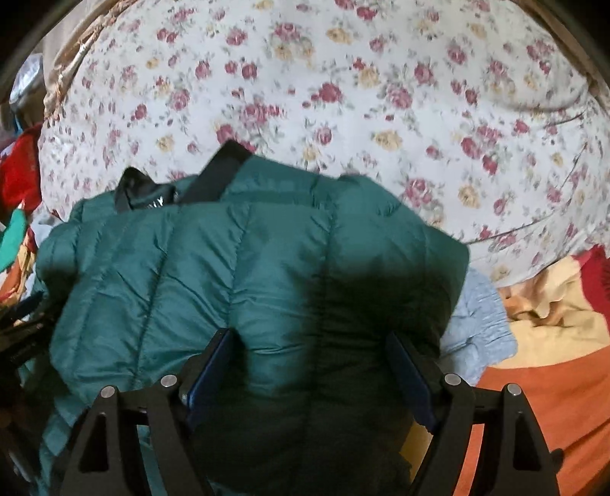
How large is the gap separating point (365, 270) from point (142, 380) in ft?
0.423

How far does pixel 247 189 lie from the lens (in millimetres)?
178

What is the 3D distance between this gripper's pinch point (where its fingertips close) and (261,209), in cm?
7.8

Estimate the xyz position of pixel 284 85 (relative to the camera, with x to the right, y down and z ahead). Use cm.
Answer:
(-2.4, -19.4, 19.0)

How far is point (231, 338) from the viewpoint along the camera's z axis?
101mm

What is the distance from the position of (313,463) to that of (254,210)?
0.445ft

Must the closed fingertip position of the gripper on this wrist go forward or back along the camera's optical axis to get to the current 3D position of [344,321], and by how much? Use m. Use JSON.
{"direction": "back", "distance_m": 0.025}

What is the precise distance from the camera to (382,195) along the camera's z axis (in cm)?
16.2

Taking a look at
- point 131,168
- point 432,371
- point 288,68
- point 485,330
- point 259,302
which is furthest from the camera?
point 131,168

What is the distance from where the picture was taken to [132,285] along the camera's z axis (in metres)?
0.114

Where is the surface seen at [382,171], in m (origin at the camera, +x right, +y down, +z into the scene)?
(0.071, -0.093, 0.200)

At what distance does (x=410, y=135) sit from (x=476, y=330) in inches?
7.47

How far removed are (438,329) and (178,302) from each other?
139mm

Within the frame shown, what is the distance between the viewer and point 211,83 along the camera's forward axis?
190mm

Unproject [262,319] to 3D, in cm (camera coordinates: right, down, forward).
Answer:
(-2.0, 2.2, 10.4)

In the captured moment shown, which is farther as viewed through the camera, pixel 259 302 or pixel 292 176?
pixel 292 176

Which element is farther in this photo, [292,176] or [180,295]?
[292,176]

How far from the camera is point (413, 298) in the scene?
109mm

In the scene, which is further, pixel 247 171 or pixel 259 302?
pixel 247 171

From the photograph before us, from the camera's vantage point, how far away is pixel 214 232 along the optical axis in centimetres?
12.9

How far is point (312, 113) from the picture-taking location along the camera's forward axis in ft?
0.654

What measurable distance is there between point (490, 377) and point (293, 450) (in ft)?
0.665

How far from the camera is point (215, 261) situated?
0.397 ft

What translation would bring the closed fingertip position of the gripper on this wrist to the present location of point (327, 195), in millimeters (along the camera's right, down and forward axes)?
(14, -91, 38)

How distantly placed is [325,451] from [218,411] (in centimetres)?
5.0

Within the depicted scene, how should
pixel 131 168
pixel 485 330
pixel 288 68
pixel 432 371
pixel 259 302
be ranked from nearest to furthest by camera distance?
pixel 432 371 → pixel 259 302 → pixel 485 330 → pixel 288 68 → pixel 131 168

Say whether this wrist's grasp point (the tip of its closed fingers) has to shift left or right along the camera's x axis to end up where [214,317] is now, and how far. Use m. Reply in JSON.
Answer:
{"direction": "left", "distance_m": 0.047}
